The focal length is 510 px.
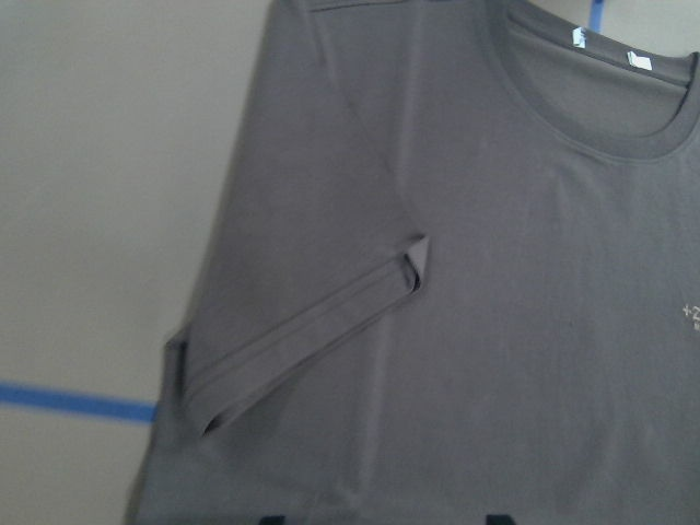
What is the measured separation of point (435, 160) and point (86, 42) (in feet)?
0.70

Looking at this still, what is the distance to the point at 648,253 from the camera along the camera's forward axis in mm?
356

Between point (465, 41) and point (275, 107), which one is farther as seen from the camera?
point (465, 41)

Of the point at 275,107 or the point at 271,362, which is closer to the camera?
the point at 271,362

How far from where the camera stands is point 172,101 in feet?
0.94

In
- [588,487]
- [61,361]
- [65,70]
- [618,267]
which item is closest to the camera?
[61,361]

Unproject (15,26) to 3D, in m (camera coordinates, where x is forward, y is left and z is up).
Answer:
(0.271, 0.180, 0.128)

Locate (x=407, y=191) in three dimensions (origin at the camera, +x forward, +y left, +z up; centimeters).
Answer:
(31.5, -3.5, 4.6)

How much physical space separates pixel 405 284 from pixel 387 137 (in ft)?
0.31

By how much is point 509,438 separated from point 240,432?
0.15 m

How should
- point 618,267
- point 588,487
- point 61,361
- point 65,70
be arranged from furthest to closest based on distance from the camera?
1. point 618,267
2. point 588,487
3. point 65,70
4. point 61,361

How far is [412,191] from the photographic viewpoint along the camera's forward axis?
316mm

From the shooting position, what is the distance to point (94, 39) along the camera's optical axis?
28.1cm

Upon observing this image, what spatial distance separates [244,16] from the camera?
309 mm

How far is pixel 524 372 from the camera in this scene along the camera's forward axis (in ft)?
1.02

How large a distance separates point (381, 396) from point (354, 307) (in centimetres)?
5.1

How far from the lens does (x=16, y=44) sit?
0.884 feet

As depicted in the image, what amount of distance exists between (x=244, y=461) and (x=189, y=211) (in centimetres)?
13.4

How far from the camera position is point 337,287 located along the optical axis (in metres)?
0.29

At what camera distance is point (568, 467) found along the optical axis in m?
0.30

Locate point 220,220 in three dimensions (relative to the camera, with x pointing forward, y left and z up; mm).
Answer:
(280, 72, 25)

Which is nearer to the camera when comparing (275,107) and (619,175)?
(275,107)
